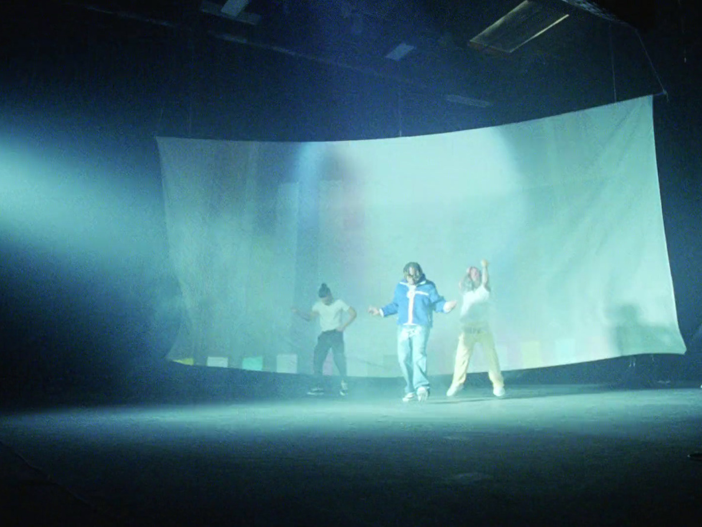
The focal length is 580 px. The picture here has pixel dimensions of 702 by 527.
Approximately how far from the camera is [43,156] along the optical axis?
8456mm

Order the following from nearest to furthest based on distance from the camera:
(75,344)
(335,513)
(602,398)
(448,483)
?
(335,513) → (448,483) → (602,398) → (75,344)

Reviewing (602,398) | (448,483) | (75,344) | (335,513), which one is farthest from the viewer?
(75,344)

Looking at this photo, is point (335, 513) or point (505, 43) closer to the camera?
point (335, 513)

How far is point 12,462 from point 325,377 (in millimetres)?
6328

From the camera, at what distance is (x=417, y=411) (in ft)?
20.1

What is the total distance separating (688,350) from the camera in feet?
33.5

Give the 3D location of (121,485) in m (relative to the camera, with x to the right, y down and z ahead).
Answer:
(-1.07, 1.04, 2.75)

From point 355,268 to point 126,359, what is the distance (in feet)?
12.5

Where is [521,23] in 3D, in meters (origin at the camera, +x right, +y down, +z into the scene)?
(2.45, -3.44, 8.25)

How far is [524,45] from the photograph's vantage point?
8.92m

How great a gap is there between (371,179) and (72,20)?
4.78m

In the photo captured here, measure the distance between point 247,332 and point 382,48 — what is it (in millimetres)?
4744

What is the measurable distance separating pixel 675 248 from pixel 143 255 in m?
8.95

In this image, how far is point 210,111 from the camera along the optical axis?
9.60m

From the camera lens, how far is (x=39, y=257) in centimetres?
844

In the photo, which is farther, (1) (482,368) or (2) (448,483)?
(1) (482,368)

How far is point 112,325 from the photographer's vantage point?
889 centimetres

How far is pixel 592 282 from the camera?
7488 mm

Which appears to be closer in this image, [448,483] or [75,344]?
[448,483]

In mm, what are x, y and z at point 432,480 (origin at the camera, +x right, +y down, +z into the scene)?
(390, 1035, 2767)

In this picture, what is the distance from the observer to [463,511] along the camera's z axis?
220 centimetres

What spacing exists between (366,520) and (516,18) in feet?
25.5
